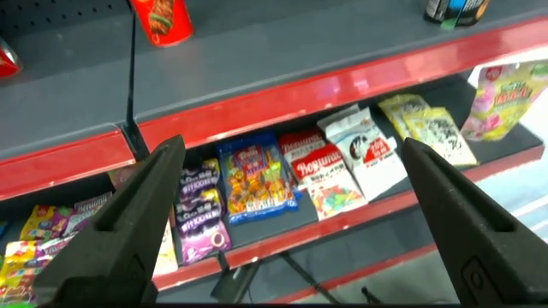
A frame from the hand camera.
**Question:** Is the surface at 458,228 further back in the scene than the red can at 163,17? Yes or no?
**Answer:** No

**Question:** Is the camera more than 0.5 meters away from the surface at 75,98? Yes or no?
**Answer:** No

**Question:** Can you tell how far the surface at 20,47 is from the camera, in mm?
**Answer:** 430 millimeters

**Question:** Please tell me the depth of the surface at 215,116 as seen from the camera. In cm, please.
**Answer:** 30.3 centimeters

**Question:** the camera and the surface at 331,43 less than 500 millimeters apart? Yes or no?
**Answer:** Yes

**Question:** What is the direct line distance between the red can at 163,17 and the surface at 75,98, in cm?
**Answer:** 14.8 centimeters

